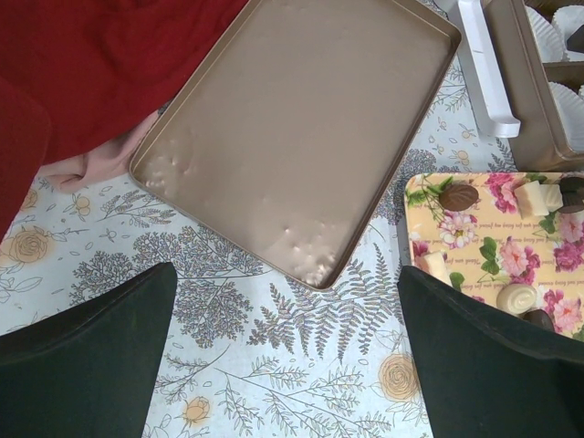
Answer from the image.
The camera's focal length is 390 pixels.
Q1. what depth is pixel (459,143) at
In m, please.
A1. 0.404 metres.

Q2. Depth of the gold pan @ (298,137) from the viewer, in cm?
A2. 37.2 centimetres.

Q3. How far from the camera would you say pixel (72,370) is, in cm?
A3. 7.8 centimetres.

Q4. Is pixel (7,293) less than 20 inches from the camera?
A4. Yep.

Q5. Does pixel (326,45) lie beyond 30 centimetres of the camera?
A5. Yep.

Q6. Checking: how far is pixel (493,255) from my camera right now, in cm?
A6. 37.7 centimetres.

